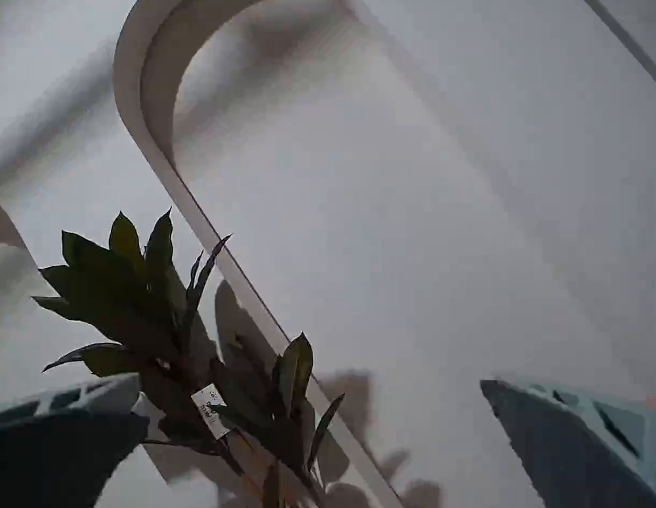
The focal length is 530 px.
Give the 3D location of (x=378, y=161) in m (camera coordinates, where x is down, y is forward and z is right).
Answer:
(-0.291, 1.635, 0.158)

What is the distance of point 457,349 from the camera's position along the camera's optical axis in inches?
62.01

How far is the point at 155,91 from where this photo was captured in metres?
1.763

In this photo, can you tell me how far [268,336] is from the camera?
4.941ft

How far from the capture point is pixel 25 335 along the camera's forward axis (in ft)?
5.815

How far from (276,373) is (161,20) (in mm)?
1249

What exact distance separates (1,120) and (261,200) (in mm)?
914

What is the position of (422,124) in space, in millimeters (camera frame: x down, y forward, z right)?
(-404, 1617, 296)

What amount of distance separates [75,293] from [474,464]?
1.216 meters

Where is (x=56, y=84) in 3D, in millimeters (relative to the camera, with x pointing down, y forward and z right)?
(-545, 1609, -881)

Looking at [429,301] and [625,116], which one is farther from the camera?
[429,301]

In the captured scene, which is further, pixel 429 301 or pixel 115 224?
pixel 429 301

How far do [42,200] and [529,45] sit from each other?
1532 millimetres

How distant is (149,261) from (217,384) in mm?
367

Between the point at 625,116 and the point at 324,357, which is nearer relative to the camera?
the point at 625,116

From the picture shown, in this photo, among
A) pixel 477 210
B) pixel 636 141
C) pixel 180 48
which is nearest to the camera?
pixel 636 141

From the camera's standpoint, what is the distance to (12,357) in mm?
1776

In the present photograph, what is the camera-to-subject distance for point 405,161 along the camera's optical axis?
1622 mm

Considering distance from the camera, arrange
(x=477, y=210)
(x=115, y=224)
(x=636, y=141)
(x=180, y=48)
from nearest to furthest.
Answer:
(x=115, y=224) → (x=636, y=141) → (x=477, y=210) → (x=180, y=48)

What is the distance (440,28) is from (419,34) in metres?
0.060

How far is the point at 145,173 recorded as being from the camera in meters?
1.542

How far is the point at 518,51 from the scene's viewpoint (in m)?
1.401

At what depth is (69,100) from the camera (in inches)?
62.94
